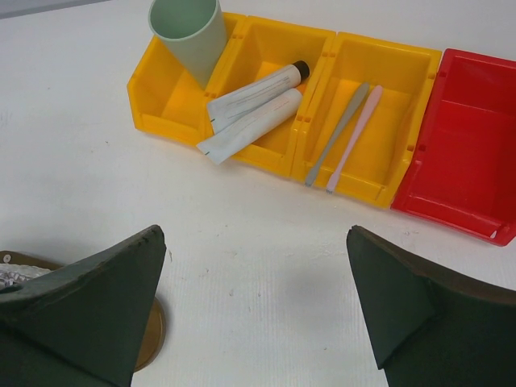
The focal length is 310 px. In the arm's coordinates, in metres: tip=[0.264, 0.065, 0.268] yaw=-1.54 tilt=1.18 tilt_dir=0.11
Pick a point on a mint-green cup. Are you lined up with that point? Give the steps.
Mint-green cup: pixel (189, 26)
Where the gripper would land, going straight down: (296, 268)
Gap right in the picture ≈ -0.125 m
Gap up in the picture ≈ 0.305 m
Picture right, in the arm's axes = (cos(yaw), sin(yaw)) = (cos(-1.54), sin(-1.54)) = (0.031, -1.000)
Picture up, in the arm's axes = (-sin(yaw), cos(yaw)) = (1.000, 0.031)
Move = gap right × picture right + gap up × picture up = -0.125 × (0.031, -1.000) + 0.305 × (1.000, 0.031) = (0.301, 0.134) m
Goal = tip + move = (0.264, 0.065) + (0.301, 0.134) = (0.565, 0.199) m
Length of the move = √(0.301² + 0.134²) = 0.329 m
Lined up (within 0.02 m)? 0.329 ≥ 0.02, so no
